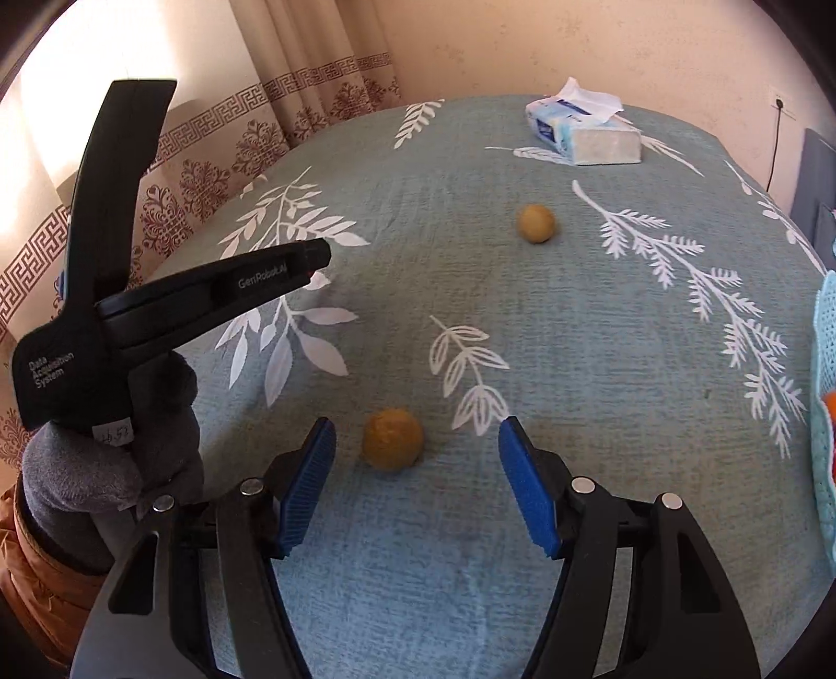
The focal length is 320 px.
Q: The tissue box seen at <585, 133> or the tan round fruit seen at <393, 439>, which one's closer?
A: The tan round fruit
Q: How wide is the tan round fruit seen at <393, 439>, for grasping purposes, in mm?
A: Roughly 26 millimeters
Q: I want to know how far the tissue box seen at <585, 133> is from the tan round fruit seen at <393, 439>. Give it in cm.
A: Roughly 31.6 centimeters
